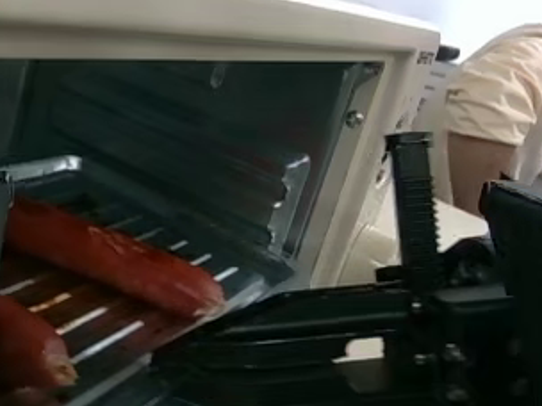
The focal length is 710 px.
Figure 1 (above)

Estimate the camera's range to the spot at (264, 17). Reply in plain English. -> The depth of the spot at (264, 17) is 150 mm.
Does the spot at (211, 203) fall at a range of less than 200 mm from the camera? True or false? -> false
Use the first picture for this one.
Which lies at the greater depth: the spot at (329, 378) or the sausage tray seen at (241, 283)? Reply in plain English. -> Checking the spot at (329, 378) against the sausage tray seen at (241, 283), the farther from the camera turns out to be the sausage tray seen at (241, 283).
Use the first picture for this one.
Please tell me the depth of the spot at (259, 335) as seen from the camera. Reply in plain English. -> The image puts the spot at (259, 335) at a depth of 191 mm.
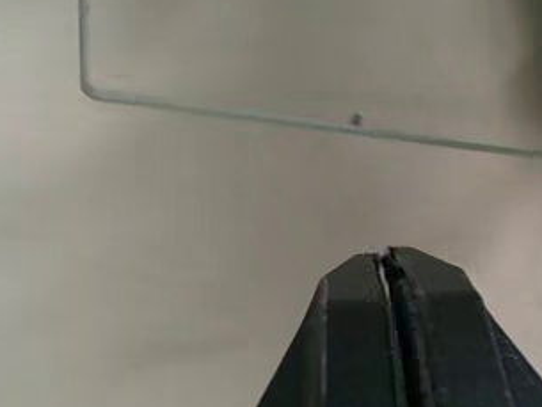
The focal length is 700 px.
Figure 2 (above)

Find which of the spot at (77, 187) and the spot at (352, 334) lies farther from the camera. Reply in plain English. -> In terms of distance to the camera, between the spot at (77, 187) and the spot at (352, 334) the larger belongs to the spot at (77, 187).
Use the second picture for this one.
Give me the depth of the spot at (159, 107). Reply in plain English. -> The depth of the spot at (159, 107) is 161 mm.
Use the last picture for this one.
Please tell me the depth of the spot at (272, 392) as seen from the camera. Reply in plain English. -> From the lens, the spot at (272, 392) is about 69 mm away.
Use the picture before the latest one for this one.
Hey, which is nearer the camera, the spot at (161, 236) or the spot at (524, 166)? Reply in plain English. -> Of the spot at (161, 236) and the spot at (524, 166), the one in front from the camera's view is the spot at (161, 236).
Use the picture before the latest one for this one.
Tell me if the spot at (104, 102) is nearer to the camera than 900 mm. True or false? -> true
